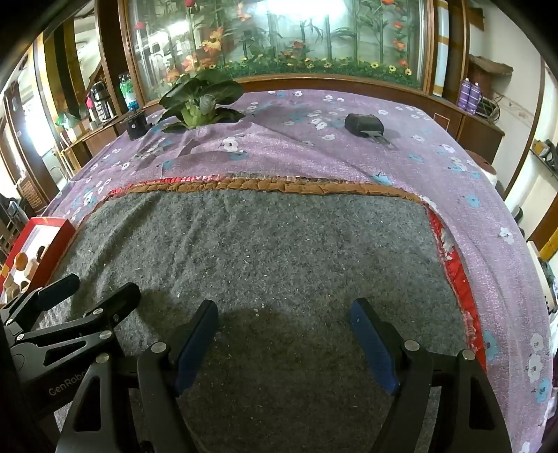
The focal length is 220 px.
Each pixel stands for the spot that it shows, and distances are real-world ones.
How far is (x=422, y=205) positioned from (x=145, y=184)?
285mm

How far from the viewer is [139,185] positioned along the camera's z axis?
209 millimetres

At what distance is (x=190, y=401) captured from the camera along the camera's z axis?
0.088 m

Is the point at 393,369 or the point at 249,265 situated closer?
the point at 393,369

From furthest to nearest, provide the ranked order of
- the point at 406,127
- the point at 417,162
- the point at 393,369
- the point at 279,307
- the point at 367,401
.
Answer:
1. the point at 406,127
2. the point at 417,162
3. the point at 279,307
4. the point at 367,401
5. the point at 393,369

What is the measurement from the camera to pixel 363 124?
25.5cm

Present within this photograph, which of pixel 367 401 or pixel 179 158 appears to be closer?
pixel 367 401

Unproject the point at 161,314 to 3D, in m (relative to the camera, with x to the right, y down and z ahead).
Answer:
(-0.079, 0.043, 0.121)

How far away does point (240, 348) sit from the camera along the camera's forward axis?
0.108 metres

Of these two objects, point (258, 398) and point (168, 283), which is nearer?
point (258, 398)

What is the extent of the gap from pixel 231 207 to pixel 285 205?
0.046m

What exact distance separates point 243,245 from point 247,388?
0.309 ft

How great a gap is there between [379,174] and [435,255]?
113 millimetres

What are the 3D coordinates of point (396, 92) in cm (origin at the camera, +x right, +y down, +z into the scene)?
(64.5, -87.4, 84.2)

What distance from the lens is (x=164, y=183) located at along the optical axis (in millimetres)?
203

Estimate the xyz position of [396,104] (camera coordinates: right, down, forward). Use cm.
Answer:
(28.7, -36.1, 39.3)

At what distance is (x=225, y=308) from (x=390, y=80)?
4.519 feet

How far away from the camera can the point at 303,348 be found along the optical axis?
0.106m

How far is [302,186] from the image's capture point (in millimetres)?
178

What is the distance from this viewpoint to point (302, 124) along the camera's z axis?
0.987 feet

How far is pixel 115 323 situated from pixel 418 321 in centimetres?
18.0

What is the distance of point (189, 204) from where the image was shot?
0.181 meters

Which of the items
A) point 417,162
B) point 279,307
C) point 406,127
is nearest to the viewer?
point 279,307
